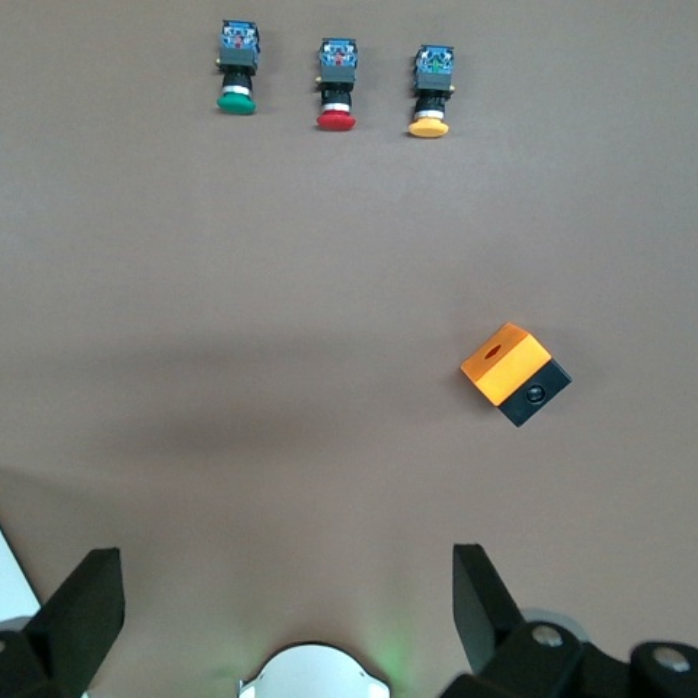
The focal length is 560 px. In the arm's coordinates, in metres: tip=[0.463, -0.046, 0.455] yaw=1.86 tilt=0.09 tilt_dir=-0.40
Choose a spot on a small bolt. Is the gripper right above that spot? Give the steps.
Small bolt: pixel (668, 658)
Going straight down, the gripper lands at: (336, 325)
Gap right in the picture ≈ 0.073 m
Gap up in the picture ≈ 0.019 m (measured parallel to the ground, though from here the point appears below the landing spot)
Picture right, in the arm's axes = (cos(yaw), sin(yaw)) = (cos(1.86), sin(1.86)) = (-0.285, 0.958)
Picture up, in the arm's axes = (-sin(yaw), cos(yaw)) = (-0.958, -0.285)
Move = gap right × picture right + gap up × picture up = 0.073 × (-0.285, 0.958) + 0.019 × (-0.958, -0.285) = (-0.039, 0.065) m
Goal = tip + move = (0.463, -0.046) + (-0.039, 0.065) = (0.424, 0.019) m
Distance to move = √((-0.039)² + 0.065²) = 0.076 m
Lined up (within 0.02 m)? 0.076 ≥ 0.02, so no
